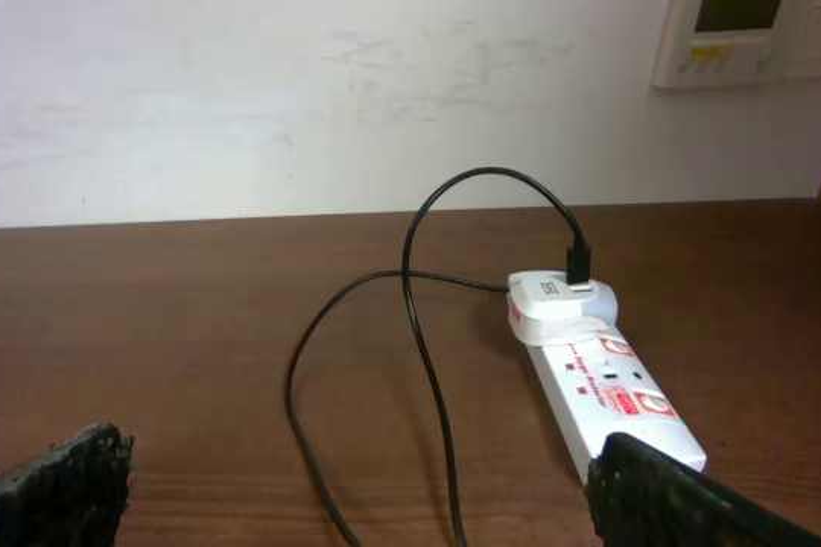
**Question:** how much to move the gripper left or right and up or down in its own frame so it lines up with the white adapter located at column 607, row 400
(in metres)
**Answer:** 0.145 metres right; 0.123 metres down.

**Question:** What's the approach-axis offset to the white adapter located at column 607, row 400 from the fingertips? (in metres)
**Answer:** 0.168 metres.

